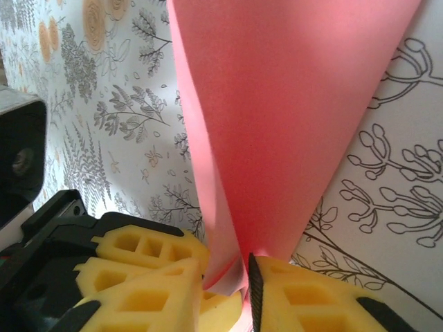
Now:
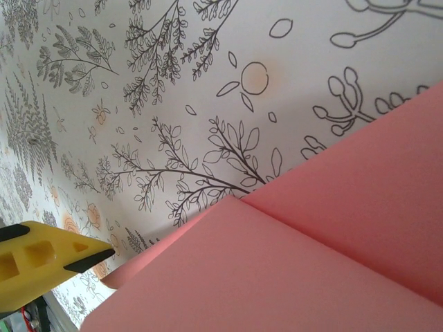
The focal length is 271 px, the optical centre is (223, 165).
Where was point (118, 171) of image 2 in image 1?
[170, 208]
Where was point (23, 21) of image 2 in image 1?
[83, 81]
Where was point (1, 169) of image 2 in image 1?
hidden
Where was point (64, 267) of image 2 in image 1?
moved
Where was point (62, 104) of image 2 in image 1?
[117, 149]
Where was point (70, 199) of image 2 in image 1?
hidden
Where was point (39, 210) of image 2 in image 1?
hidden
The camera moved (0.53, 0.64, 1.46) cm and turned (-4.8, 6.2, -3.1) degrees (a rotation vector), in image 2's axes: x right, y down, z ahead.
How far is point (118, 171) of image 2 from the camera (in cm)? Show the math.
Same point in image 1: (170, 208)
Lens distortion: small
With the camera's turn undone = (170, 208) rotated by (4.8, -6.2, 3.1) degrees = (138, 182)
Parallax in x = 138 - 118 = 20 px
Pixels from centre = 138 - 223 = -85 px
Depth = (focal length * move right - pixels from centre * move ahead) / parallax = (271 * 0.53 - (-85) * 1.46) / 20 = (143.63 - (-124.1)) / 20 = 267.73 / 20 = 13.4 cm
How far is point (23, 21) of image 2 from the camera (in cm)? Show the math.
Same point in image 1: (83, 81)
Lens distortion: small
With the camera's turn undone = (83, 81) rotated by (4.8, -6.2, 3.1) degrees = (44, 40)
Parallax in x = 44 - 23 = 21 px
Pixels from centre = 44 - 223 = -179 px
Depth = (focal length * move right - pixels from centre * move ahead) / parallax = (271 * 0.53 - (-179) * 1.46) / 21 = (143.63 - (-261.34)) / 21 = 404.97 / 21 = 19.3 cm
